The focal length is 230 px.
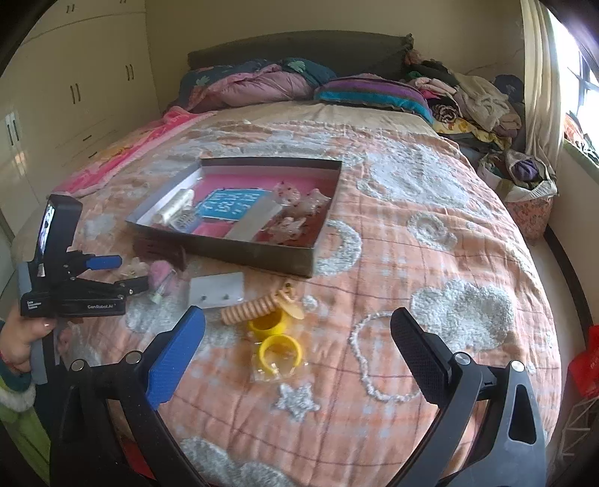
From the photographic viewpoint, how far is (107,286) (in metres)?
0.173

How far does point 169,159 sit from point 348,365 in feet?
2.236

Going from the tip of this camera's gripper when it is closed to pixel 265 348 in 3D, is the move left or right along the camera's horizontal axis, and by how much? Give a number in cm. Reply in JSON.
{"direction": "left", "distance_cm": 2.9}

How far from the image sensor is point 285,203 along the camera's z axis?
278mm

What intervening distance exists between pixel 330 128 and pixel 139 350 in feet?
2.407

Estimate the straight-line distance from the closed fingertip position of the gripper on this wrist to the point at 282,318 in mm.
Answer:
80

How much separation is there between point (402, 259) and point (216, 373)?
0.762 feet

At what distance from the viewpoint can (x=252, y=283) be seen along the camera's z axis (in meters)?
0.244

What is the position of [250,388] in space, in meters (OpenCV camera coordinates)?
(-0.040, 0.121, 0.165)

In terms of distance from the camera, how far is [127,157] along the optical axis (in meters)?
0.665

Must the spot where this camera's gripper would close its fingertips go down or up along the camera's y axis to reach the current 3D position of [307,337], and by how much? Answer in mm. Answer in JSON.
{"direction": "down", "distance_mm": 47}

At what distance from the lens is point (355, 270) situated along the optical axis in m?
0.245

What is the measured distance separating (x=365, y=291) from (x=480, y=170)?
56.36 inches

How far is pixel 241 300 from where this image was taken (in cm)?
22.3

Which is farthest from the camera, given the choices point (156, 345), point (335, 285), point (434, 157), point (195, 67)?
point (195, 67)

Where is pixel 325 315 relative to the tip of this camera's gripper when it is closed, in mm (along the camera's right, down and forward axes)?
(26, 31, 83)

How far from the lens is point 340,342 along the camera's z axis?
19.2 cm

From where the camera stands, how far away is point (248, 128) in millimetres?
677

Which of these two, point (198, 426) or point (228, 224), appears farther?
point (228, 224)

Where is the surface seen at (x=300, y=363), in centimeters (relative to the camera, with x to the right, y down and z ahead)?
(0.2, 10.1, 17.9)

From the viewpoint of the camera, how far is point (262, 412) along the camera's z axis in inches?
5.89

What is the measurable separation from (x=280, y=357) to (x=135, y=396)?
0.488ft

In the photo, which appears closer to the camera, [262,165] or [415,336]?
[415,336]

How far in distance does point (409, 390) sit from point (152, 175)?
666 millimetres

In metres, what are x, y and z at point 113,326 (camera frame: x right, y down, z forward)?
(-0.229, 0.101, 0.204)

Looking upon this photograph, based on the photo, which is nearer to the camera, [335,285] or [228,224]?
[335,285]

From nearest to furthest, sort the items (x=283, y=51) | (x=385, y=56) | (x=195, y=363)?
(x=195, y=363), (x=385, y=56), (x=283, y=51)
